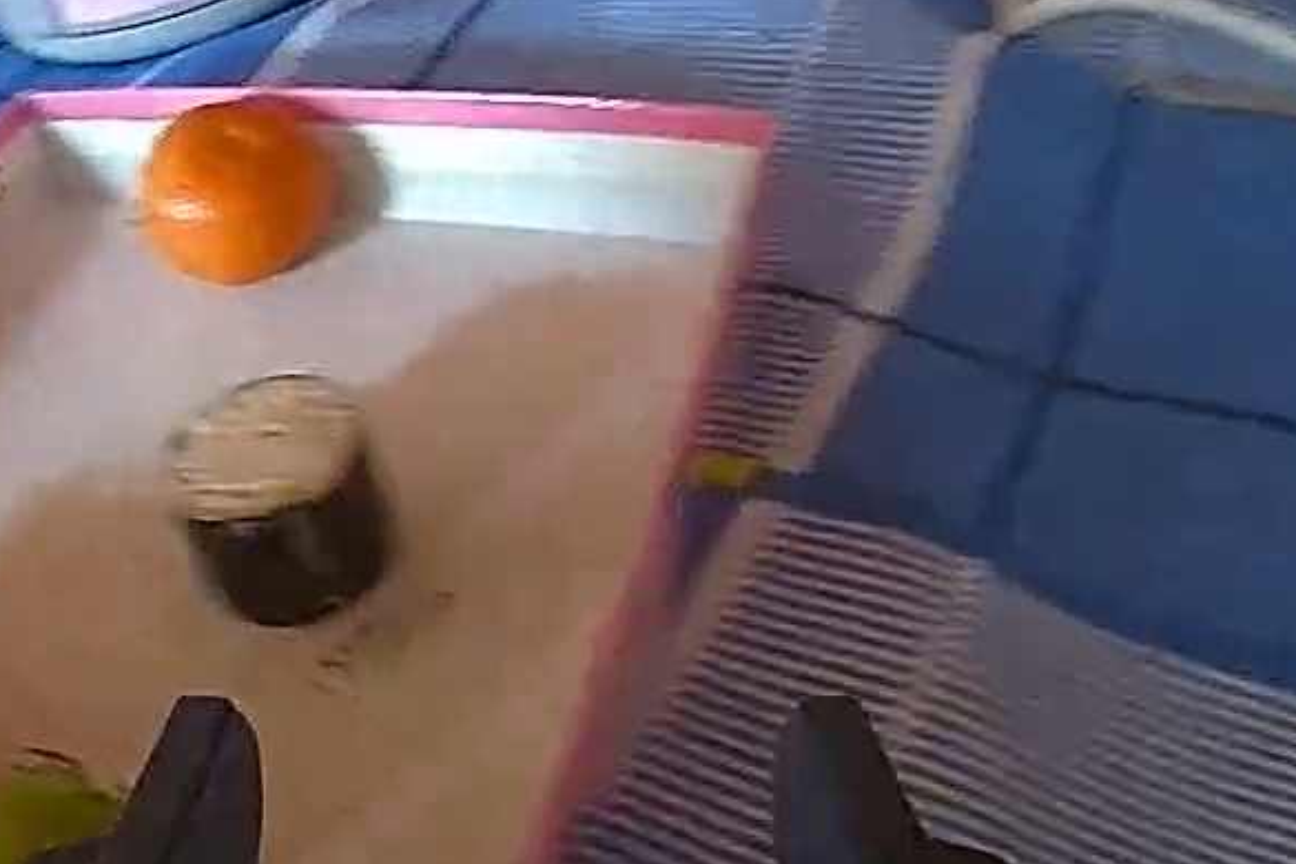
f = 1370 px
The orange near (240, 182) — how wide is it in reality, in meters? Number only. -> 0.041
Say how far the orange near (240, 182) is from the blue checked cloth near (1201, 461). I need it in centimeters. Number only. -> 19.7
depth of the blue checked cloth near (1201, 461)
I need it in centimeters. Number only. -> 22.5
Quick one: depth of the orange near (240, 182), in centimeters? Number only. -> 27.7
